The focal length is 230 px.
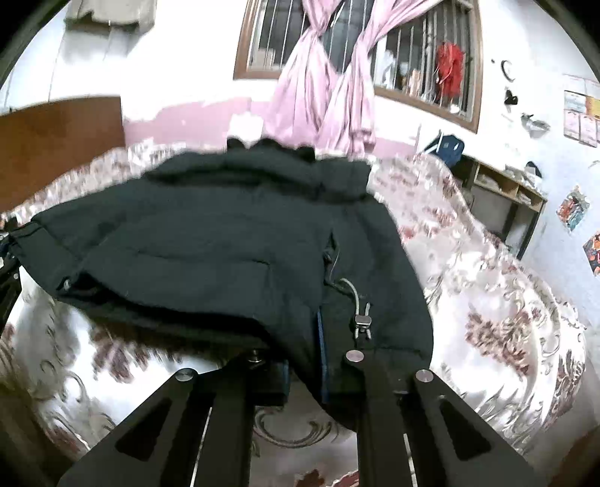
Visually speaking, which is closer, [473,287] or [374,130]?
[473,287]

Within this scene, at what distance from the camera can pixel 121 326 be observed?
17.1 centimetres

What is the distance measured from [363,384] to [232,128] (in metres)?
1.532

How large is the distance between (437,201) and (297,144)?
0.861m

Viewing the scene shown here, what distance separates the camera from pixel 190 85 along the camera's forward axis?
3.521ft

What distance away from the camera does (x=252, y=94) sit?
1153mm

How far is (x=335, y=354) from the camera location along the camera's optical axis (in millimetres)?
80

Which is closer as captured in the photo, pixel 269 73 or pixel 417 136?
pixel 269 73

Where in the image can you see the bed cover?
(506, 330)

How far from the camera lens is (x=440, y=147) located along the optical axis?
1.147 m

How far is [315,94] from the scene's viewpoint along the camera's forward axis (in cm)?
110.8

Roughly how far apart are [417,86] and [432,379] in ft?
5.629

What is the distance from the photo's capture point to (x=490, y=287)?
0.319m

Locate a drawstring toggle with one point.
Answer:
[362, 321]

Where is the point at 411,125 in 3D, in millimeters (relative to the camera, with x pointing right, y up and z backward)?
(725, 852, -1238)

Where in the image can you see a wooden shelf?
(506, 194)

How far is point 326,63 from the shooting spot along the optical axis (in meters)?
1.031

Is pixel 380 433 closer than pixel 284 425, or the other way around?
pixel 380 433

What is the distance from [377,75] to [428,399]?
163.3 centimetres

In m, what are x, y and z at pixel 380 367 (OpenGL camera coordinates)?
(0.027, -0.040, -0.070)
